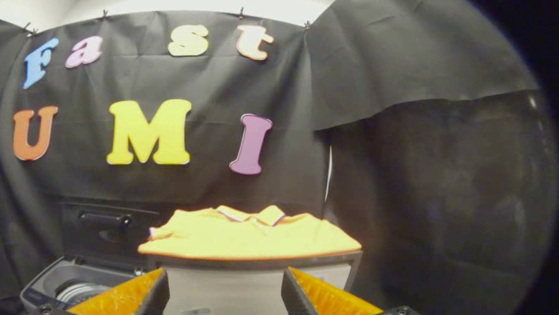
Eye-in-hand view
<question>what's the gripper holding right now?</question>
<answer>nothing, it's empty</answer>
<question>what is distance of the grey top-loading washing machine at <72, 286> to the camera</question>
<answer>Approximately 0.335 metres.</answer>
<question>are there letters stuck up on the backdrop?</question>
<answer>yes, there are colorful letters on it.</answer>
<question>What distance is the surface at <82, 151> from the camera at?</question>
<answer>Around 0.686 metres.</answer>
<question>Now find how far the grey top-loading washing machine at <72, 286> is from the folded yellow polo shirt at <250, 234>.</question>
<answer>Looks like 0.630 metres.</answer>
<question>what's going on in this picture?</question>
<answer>a gripper faces a yellow collared shirt laid on a pale surface, with a grey open-lidded machine to the left and a black curtain behind spelling out "fast umi" in colorful letters.</answer>
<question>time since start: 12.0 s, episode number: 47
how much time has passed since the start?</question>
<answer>12.0 seconds have passed since the start.</answer>
